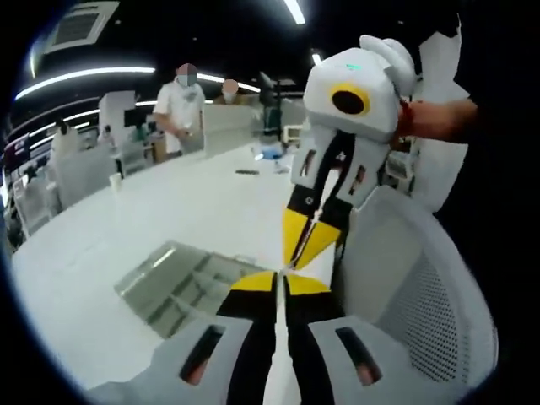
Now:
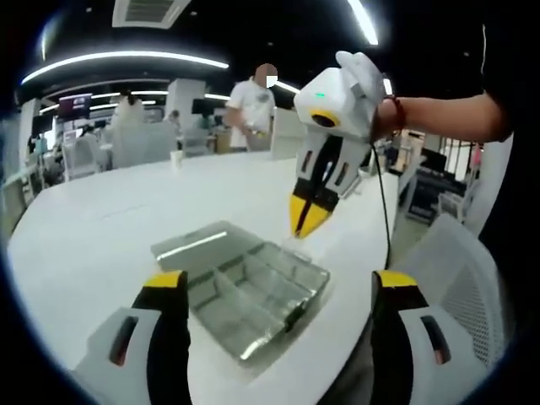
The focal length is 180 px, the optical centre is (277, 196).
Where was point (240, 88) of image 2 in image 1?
[166, 90]
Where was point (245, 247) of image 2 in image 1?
[192, 264]
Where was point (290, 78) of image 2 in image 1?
[217, 69]
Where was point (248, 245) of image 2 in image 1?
[194, 262]
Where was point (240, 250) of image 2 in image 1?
[188, 268]
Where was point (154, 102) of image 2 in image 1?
[88, 123]
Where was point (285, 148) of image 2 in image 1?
[219, 143]
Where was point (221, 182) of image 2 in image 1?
[161, 197]
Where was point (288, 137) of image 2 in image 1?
[222, 130]
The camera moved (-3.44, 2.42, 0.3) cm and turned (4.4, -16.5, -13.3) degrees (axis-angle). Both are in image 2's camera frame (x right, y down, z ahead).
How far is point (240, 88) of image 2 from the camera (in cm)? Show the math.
Same point in image 1: (166, 90)
Lens distortion: too large to triangulate
Estimated depth: about 137.3 cm
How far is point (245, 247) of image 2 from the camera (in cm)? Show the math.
Same point in image 1: (192, 264)
Lens distortion: too large to triangulate
Estimated depth: about 29.3 cm
